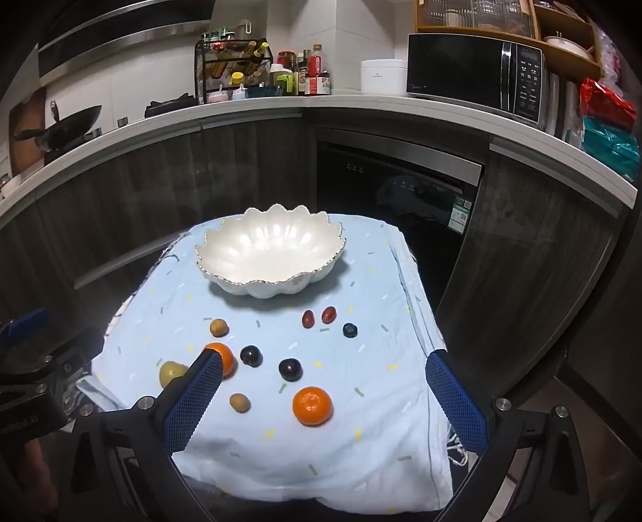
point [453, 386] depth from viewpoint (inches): 3.1
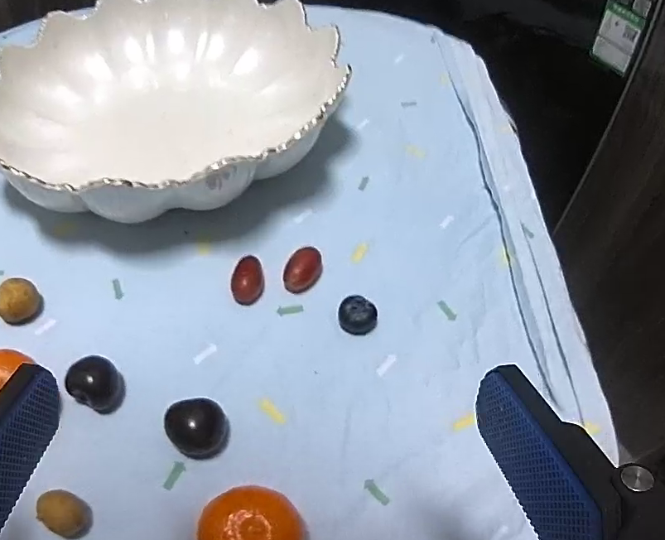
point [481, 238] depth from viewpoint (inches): 13.0
